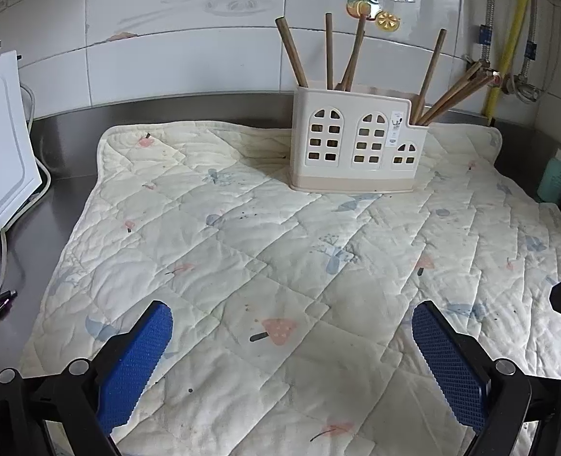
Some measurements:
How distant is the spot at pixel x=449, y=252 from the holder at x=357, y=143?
About 18.1 cm apart.
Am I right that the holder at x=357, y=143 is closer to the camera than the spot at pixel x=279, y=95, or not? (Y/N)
Y
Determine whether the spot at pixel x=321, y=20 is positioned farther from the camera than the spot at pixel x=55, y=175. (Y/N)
N
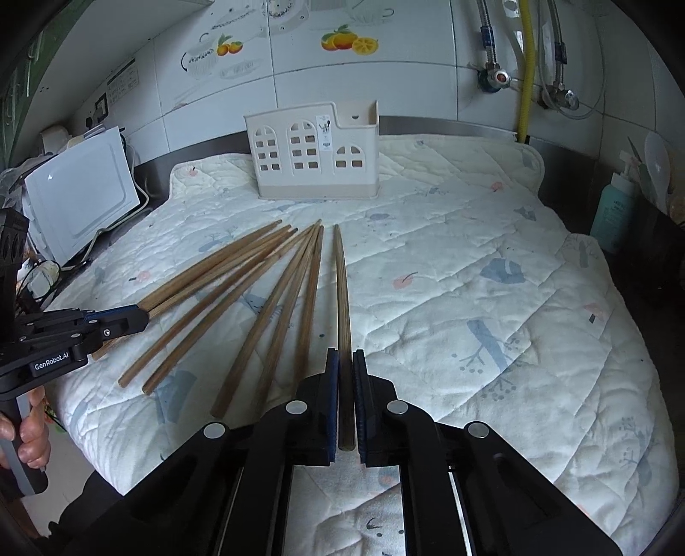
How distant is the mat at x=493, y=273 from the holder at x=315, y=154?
About 26.9 cm apart.
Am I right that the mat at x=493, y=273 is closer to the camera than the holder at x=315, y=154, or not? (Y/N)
Y
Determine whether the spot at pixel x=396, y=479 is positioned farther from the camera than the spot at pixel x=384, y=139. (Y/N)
N
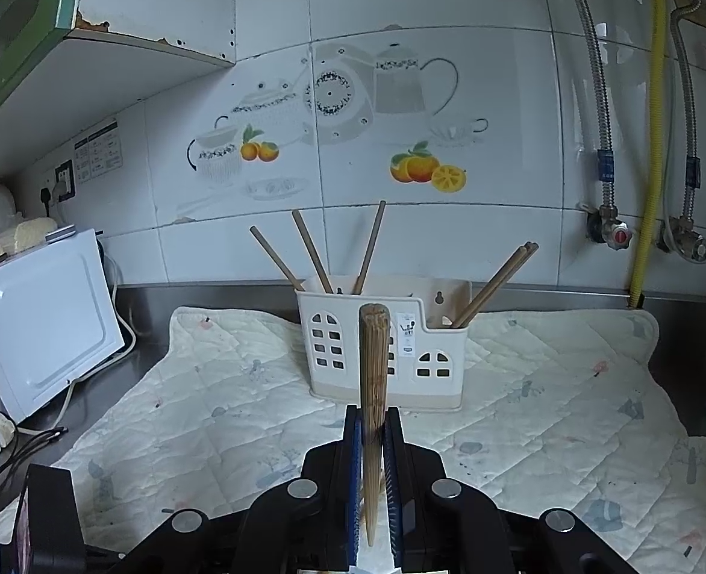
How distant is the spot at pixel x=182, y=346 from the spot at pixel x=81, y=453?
About 28.4 cm apart.
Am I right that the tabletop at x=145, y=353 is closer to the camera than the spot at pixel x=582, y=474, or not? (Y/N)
N
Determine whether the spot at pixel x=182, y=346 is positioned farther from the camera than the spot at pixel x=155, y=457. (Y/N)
Y
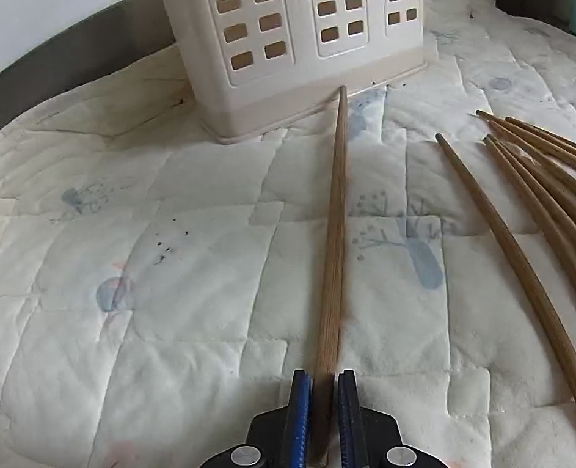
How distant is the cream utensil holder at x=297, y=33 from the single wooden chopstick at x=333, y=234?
About 13.8 cm apart.
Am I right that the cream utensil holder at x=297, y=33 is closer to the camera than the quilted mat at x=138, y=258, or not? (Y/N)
N
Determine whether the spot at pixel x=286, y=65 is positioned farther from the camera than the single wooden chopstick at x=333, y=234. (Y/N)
Y
